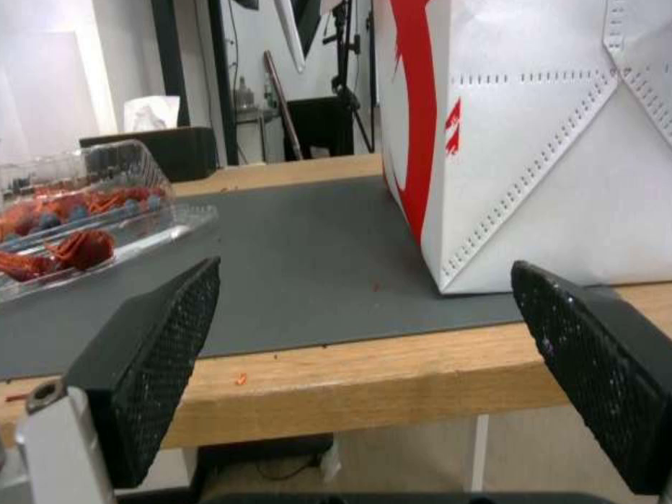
When the mat at (290, 259) and point (76, 76) are compared by distance to the camera, the closer is the mat at (290, 259).
The distance of the mat at (290, 259) from point (645, 165) is about 24.2 centimetres.
The direct distance between point (332, 196) and point (76, 76) works out to 61.1 centimetres.
Point (645, 165) appears at a camera distance of 18.9 centimetres.
The distance of point (474, 379) from point (633, 89) is about 14.3 centimetres.
Ranking point (474, 379) and point (332, 196) by depth, the farther comes out as point (332, 196).
